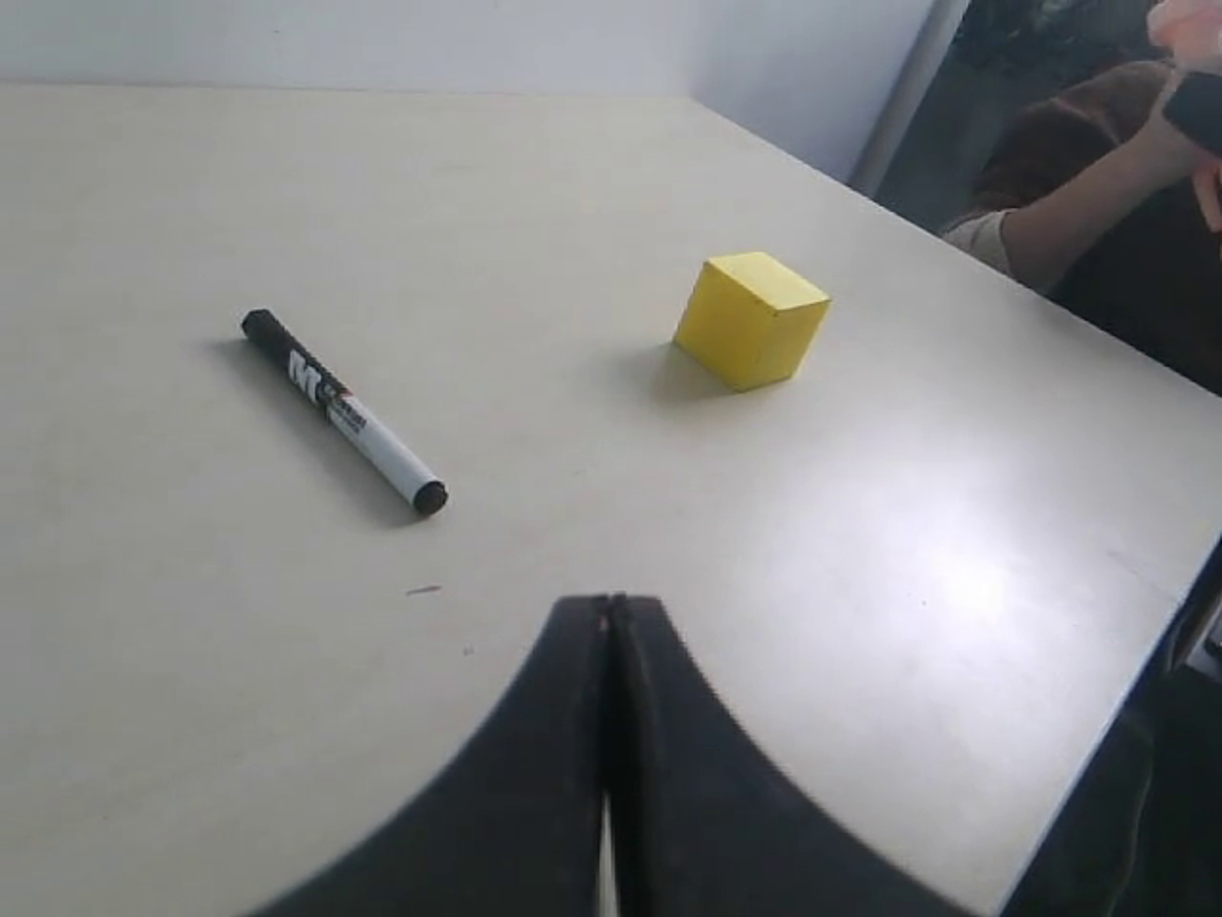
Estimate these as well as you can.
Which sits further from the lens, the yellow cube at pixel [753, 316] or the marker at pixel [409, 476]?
yellow cube
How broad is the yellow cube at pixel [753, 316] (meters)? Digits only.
0.081
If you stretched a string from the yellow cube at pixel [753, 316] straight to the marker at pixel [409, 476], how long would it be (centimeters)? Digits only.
24.3
